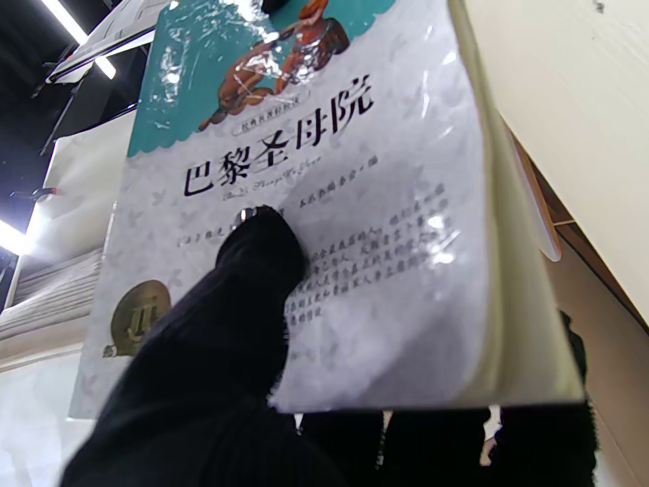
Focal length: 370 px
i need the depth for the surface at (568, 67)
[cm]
It's roughly 40.4 cm from the lens.

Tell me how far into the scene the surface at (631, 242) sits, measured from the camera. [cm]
About 38.4 cm from the camera.

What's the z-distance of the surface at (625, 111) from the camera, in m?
That's 0.334 m.

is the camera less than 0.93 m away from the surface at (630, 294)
Yes

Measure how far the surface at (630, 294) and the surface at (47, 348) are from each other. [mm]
Around 790 mm, point to point.

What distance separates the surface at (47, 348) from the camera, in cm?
Roughly 55.9 cm.

